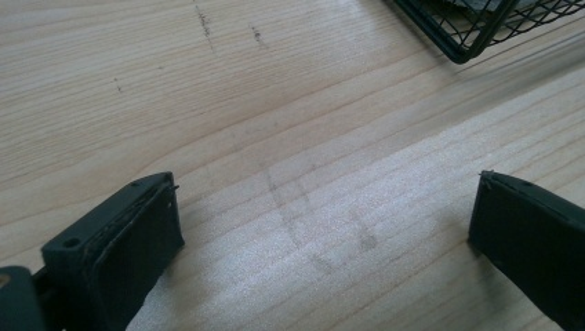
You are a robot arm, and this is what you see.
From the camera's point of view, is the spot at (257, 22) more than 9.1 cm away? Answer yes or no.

yes

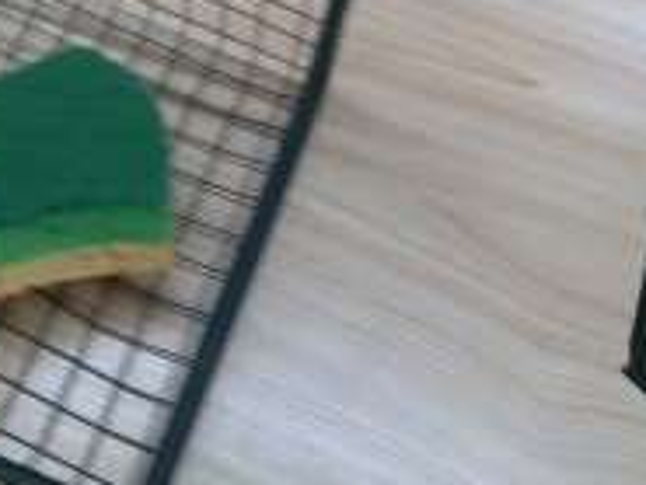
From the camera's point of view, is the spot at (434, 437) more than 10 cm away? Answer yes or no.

yes

